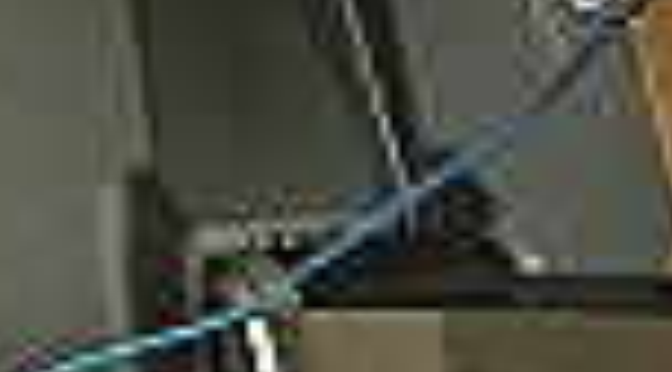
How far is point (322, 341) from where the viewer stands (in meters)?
0.348

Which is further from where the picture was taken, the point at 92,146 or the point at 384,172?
the point at 384,172

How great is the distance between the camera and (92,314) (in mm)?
413

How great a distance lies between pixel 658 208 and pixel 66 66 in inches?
18.37

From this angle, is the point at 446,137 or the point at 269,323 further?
the point at 446,137

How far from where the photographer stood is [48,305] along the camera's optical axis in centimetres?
40.4

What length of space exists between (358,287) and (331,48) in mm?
245

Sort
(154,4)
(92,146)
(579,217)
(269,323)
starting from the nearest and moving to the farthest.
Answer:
(269,323), (92,146), (154,4), (579,217)

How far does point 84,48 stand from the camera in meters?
0.449

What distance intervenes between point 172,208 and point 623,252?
1.168 feet

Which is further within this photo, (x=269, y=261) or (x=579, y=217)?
(x=579, y=217)

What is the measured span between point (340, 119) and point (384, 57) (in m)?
0.057

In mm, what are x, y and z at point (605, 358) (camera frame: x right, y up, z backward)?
(75, -49, -247)

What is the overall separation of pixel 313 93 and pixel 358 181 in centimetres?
6.9

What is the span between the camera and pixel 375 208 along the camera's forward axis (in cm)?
55.6

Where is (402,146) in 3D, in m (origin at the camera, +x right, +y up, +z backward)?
(0.044, 0.028, -0.573)

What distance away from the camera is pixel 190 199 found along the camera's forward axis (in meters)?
0.484

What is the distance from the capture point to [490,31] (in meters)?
0.623

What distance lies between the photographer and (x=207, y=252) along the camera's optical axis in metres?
0.433

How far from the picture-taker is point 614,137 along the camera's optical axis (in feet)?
2.177

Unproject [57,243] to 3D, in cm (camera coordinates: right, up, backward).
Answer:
(-14.9, -3.1, -41.4)

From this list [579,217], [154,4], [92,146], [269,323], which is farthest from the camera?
[579,217]

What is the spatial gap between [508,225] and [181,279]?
264 mm
